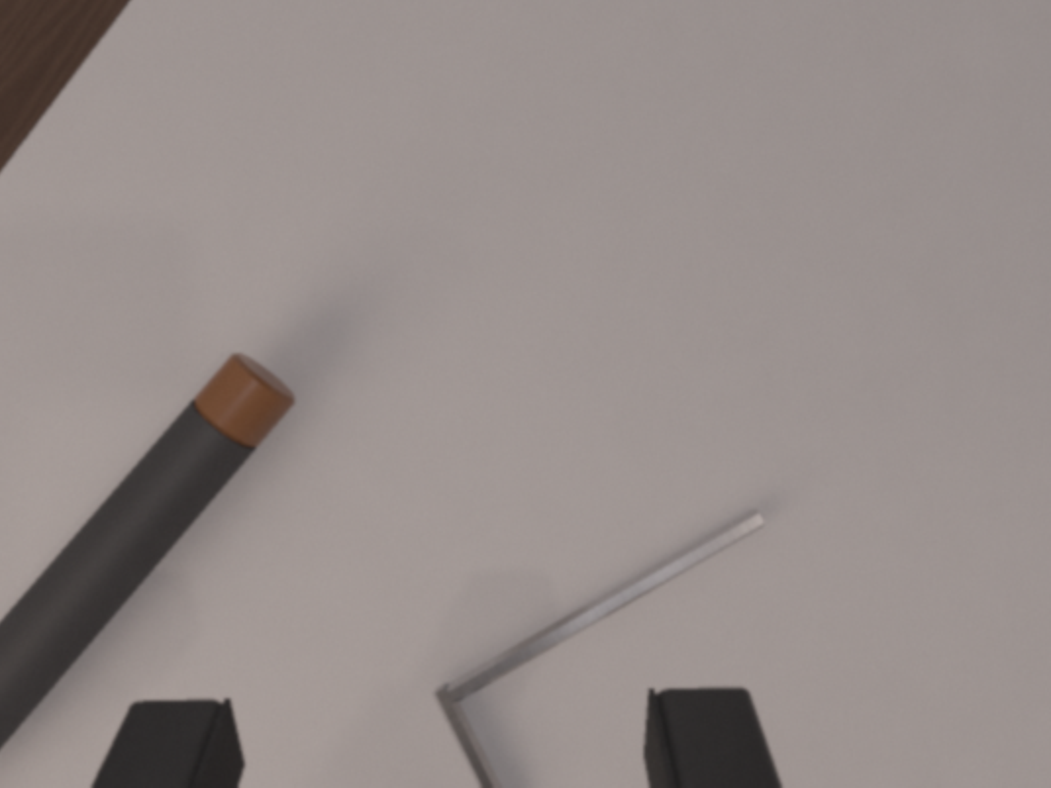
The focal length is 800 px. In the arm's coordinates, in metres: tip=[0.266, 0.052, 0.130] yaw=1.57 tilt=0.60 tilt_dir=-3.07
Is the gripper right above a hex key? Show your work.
Hex key: at (567, 630)
Going straight down, the gripper lands at: (477, 631)
Error right in the image ≈ 0.020 m
Error up in the image ≈ 0.001 m
Image right, in the arm's axes = (cos(yaw), sin(yaw)) = (cos(1.57), sin(1.57)) = (0.001, 1.000)
Image up, in the arm's axes = (-sin(yaw), cos(yaw)) = (-1.000, 0.001)
Move = error right * image right + error up * image up = 0.020 * (0.001, 1.000) + 0.001 * (-1.000, 0.001) = (-0.001, 0.020) m
New position = tip + move = (0.266, 0.052) + (-0.001, 0.020) = (0.265, 0.072) m
Length of the move = sqrt((-0.001)^2 + 0.020^2) = 0.02002 m
Lined up (within 0.02 m)? 0.02002 >= 0.02, so no
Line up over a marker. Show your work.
Marker: at (89, 579)
Going straight down, the gripper lands at: (477, 631)
Error right in the image ≈ -0.078 m
Error up in the image ≈ 0.015 m
Image right, in the arm's axes = (cos(yaw), sin(yaw)) = (cos(1.57), sin(1.57)) = (0.001, 1.000)
Image up, in the arm's axes = (-sin(yaw), cos(yaw)) = (-1.000, 0.001)
Move = error right * image right + error up * image up = -0.078 * (0.001, 1.000) + 0.015 * (-1.000, 0.001) = (-0.015, -0.078) m
New position = tip + move = (0.266, 0.052) + (-0.015, -0.078) = (0.251, -0.026) m
Length of the move = sqrt((-0.015)^2 + (-0.078)^2) = 0.079 m
Lined up before moving (within 0.02 m)? 0.079 >= 0.02, so no
